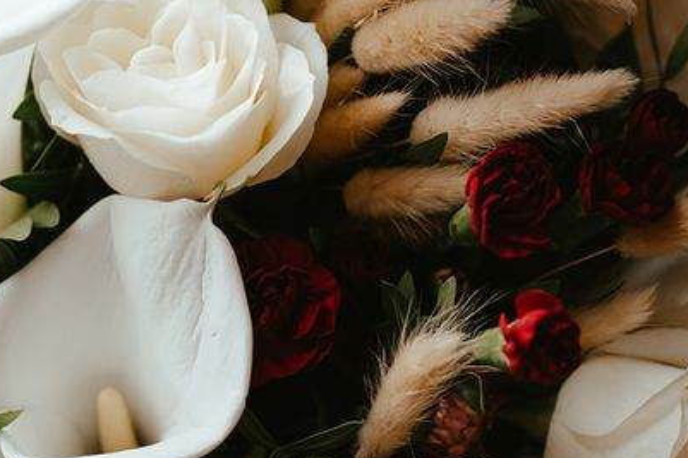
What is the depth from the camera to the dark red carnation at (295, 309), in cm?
43.9
